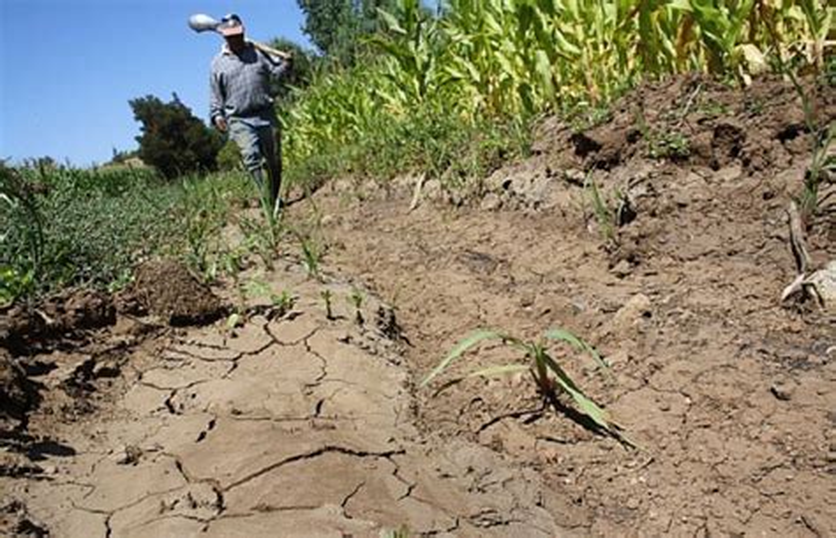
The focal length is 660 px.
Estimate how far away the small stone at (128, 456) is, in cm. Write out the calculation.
Opposite edges: (113, 456), (143, 453)
Real span ≈ 8.3 cm
Apparent span = √((143 − 113)² + (456 − 453)²) = 30 px
Depth = focal length × real span / apparent span = 660 × 8.3 / 30 = 182.6 cm
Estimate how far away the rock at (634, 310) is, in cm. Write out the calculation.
Opposite edges: (614, 330), (648, 296)
Real span ≈ 16.5 cm
Apparent span = √((648 − 614)² + (330 − 296)²) = 48 px
Depth = focal length × real span / apparent span = 660 × 16.5 / 48 = 226.9 cm
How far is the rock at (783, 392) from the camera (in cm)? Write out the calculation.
Opposite edges: (768, 388), (795, 388)
Real span ≈ 6.9 cm
Apparent span = 795 − 768 = 27 px
Depth = focal length × real span / apparent span = 660 × 6.9 / 27 = 168.7 cm
